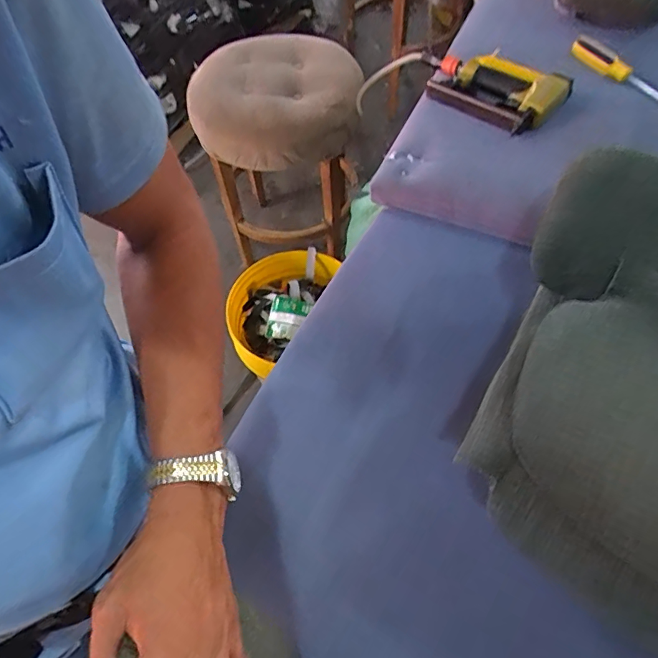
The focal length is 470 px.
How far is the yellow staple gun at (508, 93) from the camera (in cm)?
78.7
